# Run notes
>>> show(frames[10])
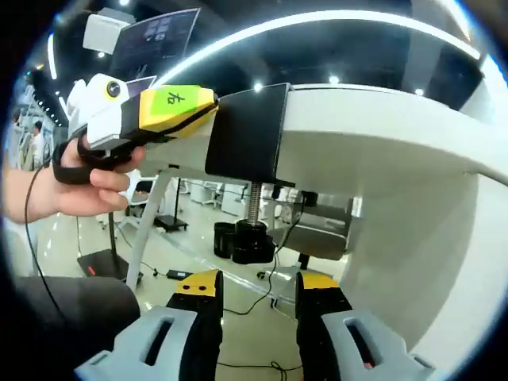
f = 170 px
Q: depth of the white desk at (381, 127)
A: Roughly 5.3 cm.
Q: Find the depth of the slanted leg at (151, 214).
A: 61.2 cm, roughly.
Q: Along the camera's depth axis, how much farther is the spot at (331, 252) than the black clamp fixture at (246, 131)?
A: By about 71.2 cm.
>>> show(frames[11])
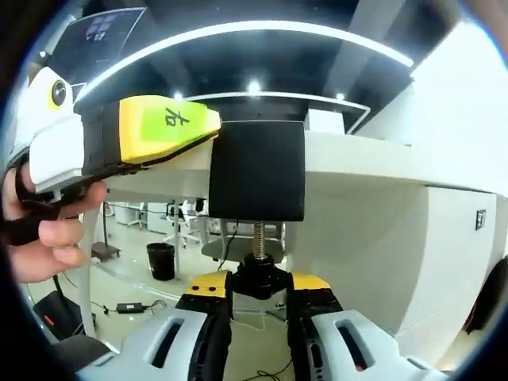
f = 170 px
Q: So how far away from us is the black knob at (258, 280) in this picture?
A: I'd estimate 9.4 cm.
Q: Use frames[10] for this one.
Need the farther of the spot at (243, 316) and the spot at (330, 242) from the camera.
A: The spot at (330, 242), I'd say.
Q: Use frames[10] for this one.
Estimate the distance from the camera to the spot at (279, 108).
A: Around 7.4 cm.
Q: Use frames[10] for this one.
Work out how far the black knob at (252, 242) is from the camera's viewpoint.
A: About 10.1 cm.
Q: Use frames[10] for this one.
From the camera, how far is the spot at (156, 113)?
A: Roughly 7.3 cm from the viewpoint.
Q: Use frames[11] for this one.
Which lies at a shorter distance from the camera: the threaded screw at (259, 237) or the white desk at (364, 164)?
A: Looks like the white desk.
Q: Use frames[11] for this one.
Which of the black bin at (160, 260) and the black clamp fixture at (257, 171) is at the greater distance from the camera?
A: Probably the black bin.
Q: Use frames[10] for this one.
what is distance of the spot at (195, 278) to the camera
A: It's roughly 8.6 cm from the lens.
